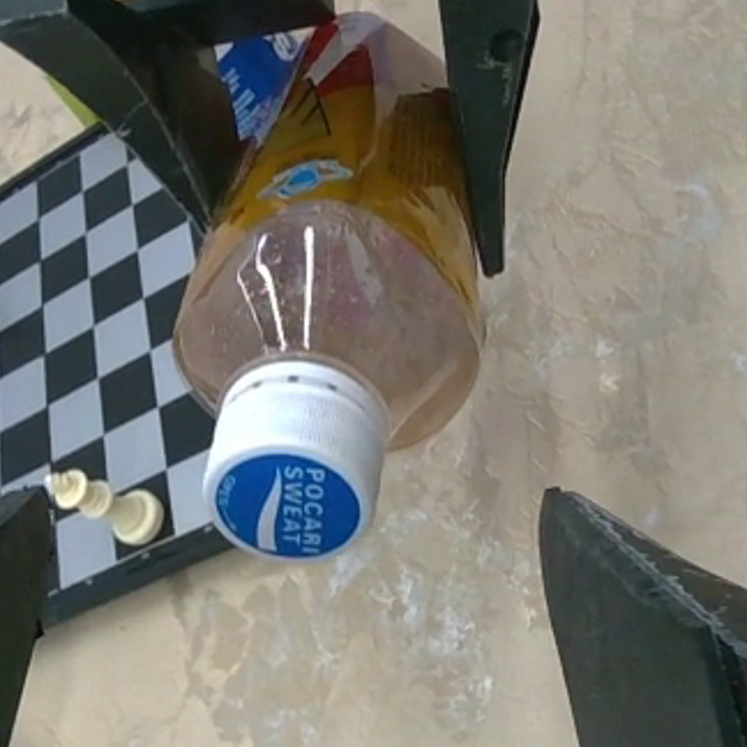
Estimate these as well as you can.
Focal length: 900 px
[request] camera frame (x right, y down, z forward): where is the bottle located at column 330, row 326 relative to the fingertip point, in centimeters?
[reply] (0.6, -3.2, 1.7)
